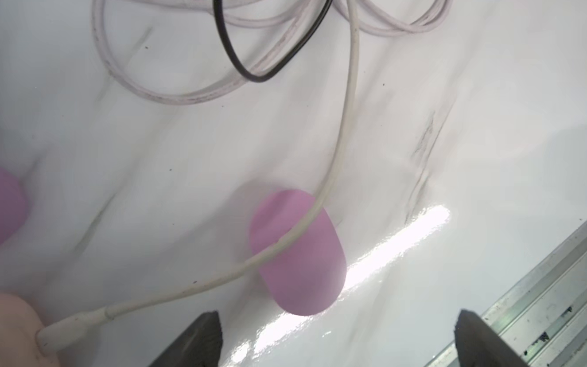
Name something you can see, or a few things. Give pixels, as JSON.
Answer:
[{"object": "white cable", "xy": [66, 328]}]

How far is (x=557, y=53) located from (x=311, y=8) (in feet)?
0.63

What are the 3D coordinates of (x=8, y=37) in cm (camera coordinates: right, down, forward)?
(-13.0, -6.4, 15.7)

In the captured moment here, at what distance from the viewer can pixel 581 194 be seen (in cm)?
19.5

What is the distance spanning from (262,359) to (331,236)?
0.07m

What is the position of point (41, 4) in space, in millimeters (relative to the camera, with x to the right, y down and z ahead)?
(-118, -81, 159)

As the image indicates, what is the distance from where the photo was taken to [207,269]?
16.6cm

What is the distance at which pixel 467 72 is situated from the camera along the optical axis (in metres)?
0.18

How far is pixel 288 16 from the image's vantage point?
0.17 meters

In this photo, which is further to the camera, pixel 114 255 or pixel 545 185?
pixel 545 185

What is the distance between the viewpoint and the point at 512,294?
0.19 metres

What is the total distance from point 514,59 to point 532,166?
75mm

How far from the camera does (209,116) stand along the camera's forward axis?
0.545 feet

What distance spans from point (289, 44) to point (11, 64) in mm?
130

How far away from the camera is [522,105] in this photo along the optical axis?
0.622ft

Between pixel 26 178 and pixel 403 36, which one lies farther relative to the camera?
pixel 403 36

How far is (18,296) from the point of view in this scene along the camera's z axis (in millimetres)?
157
